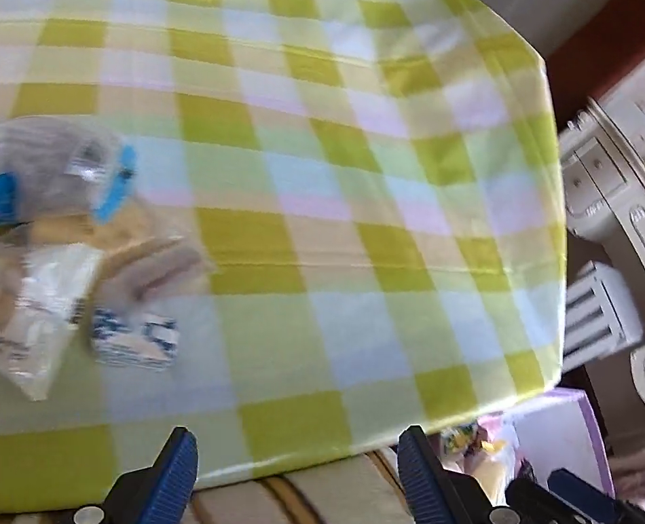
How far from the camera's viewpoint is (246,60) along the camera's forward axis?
0.348 m

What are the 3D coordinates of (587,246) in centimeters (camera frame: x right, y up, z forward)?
(119.3, 12.0, 162.1)

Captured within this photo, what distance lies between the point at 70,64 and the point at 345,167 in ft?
0.742

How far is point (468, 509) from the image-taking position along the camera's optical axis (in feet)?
0.236

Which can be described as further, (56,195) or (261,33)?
(261,33)

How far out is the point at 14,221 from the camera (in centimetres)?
14.5

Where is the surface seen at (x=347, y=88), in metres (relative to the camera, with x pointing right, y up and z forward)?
(0.026, 0.175, 0.396)

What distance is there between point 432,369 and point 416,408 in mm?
33

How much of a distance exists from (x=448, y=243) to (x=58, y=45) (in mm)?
360

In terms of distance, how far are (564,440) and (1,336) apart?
0.560 metres

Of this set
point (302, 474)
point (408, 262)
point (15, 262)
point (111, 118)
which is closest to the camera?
point (15, 262)

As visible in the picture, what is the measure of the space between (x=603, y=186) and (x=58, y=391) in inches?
60.60

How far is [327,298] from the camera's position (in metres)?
0.240

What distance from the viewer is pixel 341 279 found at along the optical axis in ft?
0.834

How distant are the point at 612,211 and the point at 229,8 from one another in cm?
134.1

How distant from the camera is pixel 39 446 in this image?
121mm

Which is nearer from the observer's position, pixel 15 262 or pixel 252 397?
pixel 15 262

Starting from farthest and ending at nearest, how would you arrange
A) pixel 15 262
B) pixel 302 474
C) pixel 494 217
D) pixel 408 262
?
pixel 494 217
pixel 408 262
pixel 302 474
pixel 15 262

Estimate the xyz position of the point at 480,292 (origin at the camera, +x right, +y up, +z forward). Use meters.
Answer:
(0.134, -0.022, 0.337)

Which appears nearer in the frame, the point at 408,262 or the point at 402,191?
the point at 408,262

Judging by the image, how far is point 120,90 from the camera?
0.819 ft

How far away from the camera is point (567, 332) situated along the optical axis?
113.4 centimetres

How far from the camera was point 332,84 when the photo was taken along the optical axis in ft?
1.272
